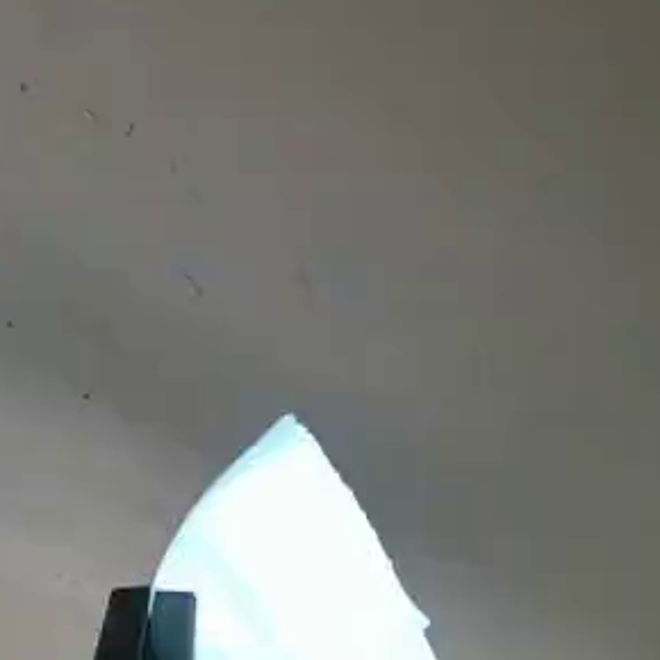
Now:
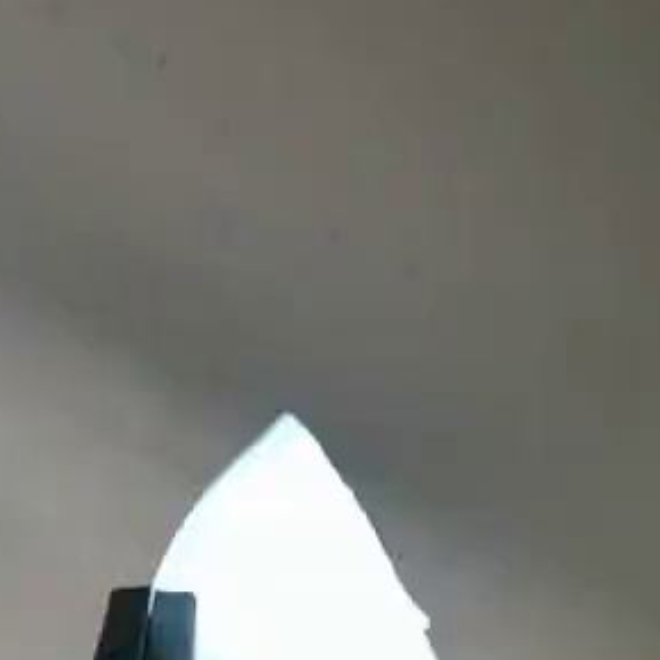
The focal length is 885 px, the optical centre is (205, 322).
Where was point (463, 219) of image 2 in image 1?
[430, 266]
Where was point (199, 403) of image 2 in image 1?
[179, 451]
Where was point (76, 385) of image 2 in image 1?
[58, 437]
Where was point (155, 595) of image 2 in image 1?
on the gripper
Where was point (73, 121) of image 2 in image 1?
[45, 184]
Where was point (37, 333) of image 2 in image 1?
[18, 387]
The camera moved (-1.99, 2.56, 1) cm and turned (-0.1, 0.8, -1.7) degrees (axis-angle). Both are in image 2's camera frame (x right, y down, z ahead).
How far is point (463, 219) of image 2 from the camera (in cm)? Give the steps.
Match in image 1: (430, 266)
Lens distortion: small
Corrected for the turn = (430, 266) rotated by (0.1, -0.8, 1.7) degrees = (418, 271)
Parallax in y = 271 - 219 = 52 px
Pixels from centre = 271 - 322 = -51 px
Depth = (focal length * move down - pixels from centre * move ahead) / parallax = (885 * 2.56 - (-51) * 1) / 52 = (2265.6 - (-51)) / 52 = 2316.6 / 52 = 44.5 cm
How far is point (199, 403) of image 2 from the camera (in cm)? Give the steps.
Match in image 1: (179, 451)
Lens distortion: small
Corrected for the turn = (179, 451) rotated by (0.1, -0.8, 1.7) degrees = (163, 448)
Parallax in y = 448 - 403 = 45 px
Pixels from centre = 448 - 322 = 126 px
Depth = (focal length * move down - pixels from centre * move ahead) / parallax = (885 * 2.56 - 126 * 1) / 45 = (2265.6 - 126) / 45 = 2139.6 / 45 = 47.5 cm
